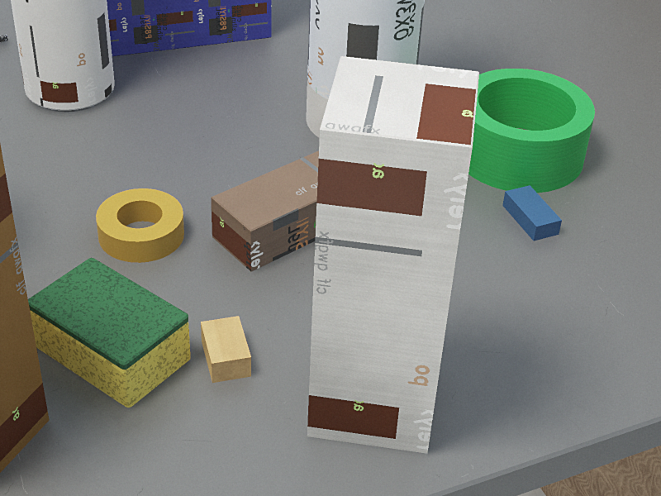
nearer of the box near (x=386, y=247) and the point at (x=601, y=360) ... box near (x=386, y=247)
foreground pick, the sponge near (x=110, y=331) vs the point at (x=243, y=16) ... sponge near (x=110, y=331)
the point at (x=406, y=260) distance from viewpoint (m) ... 0.57
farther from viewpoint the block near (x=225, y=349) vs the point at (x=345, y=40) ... point at (x=345, y=40)
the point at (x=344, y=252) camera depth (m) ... 0.57
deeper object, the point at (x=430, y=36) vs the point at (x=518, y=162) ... point at (x=430, y=36)
